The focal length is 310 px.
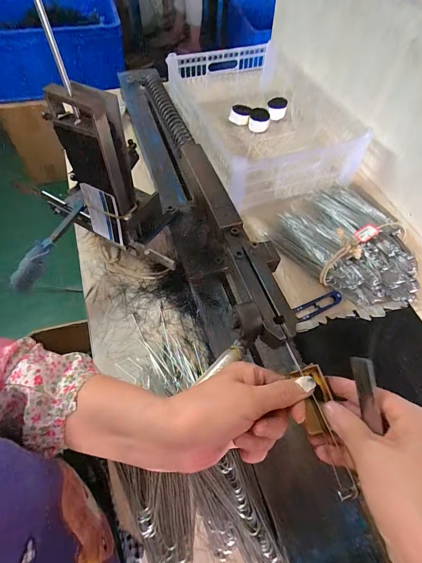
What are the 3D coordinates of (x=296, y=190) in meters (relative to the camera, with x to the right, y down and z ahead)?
(0.161, -0.171, 0.578)

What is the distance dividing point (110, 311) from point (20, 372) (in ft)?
0.731

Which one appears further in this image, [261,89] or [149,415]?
[261,89]

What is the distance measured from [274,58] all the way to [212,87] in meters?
0.150

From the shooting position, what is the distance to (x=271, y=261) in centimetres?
33.3

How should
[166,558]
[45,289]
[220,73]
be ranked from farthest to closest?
1. [45,289]
2. [220,73]
3. [166,558]

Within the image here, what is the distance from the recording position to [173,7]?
1.556 m

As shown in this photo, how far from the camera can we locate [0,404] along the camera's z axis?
0.795ft

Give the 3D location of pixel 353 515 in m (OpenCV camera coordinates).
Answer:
(0.143, 0.234, 0.307)

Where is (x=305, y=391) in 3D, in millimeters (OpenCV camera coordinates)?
(77, 90, 249)

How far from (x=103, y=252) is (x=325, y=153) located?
1.374ft

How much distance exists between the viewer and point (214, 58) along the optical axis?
0.659 metres

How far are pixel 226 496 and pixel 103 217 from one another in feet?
1.201

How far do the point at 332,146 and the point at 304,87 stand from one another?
0.225 meters

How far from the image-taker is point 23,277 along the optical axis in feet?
1.353

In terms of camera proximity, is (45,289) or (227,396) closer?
(227,396)

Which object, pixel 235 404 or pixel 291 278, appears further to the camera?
pixel 291 278

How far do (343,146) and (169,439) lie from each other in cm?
52.8

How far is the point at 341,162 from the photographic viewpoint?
0.556 meters

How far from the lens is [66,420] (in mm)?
246

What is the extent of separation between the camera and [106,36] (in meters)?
1.300

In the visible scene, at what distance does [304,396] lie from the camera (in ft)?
0.814

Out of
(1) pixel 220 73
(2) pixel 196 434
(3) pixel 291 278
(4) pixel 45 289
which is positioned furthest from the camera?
(4) pixel 45 289
